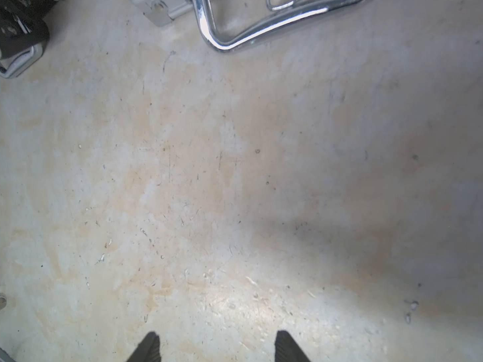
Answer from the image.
I can touch the chrome handle at x=306, y=11 with my fingertips by moving 2 in to the right, 5 in up and 4 in forward.
